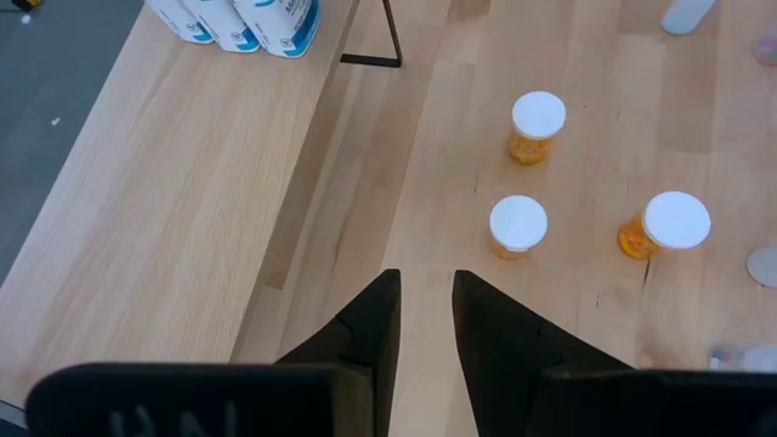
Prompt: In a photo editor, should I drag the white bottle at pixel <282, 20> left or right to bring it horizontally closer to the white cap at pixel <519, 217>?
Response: right

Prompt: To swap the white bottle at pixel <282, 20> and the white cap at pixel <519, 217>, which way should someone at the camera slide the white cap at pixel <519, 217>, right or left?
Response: left

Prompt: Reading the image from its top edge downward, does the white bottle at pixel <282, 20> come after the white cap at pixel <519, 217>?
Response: no

